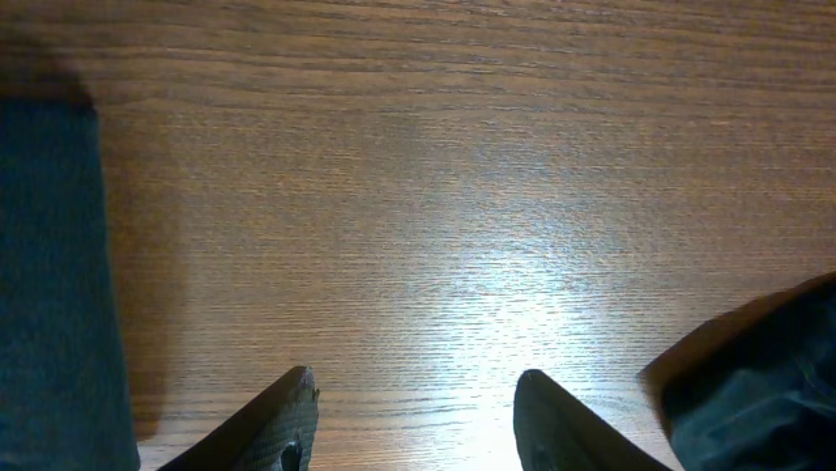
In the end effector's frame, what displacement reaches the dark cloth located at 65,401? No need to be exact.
5 inches left / 2 inches down / 2 inches forward

